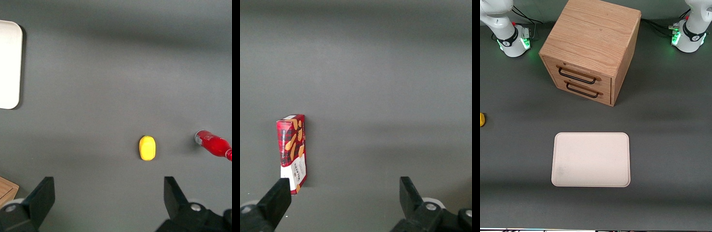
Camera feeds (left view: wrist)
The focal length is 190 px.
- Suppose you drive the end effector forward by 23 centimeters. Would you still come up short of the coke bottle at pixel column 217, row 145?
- yes
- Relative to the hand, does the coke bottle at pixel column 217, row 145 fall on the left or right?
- right
